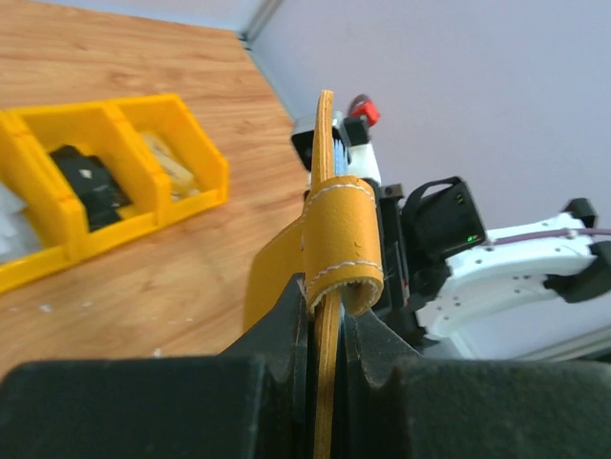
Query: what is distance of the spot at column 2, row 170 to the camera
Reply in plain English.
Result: From where the picture was taken, the spot at column 2, row 170 is about 19.6in away.
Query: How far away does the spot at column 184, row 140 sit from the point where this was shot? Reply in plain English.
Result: Looking through the camera, the spot at column 184, row 140 is about 26.2in away.
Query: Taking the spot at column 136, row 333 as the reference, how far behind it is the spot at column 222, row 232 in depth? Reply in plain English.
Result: Behind the spot at column 136, row 333, at a greater camera distance, sits the spot at column 222, row 232, by 6.3in.
